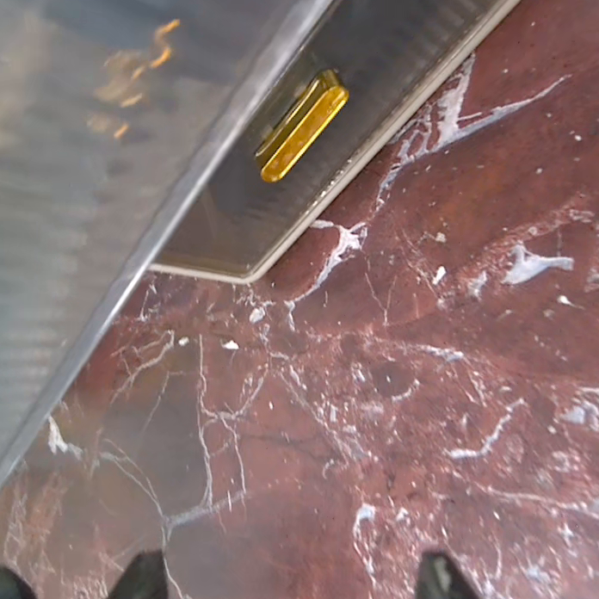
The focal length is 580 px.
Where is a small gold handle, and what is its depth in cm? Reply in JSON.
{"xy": [325, 95], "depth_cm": 22.7}
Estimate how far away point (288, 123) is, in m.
0.233
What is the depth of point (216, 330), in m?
0.355
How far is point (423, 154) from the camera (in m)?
0.261
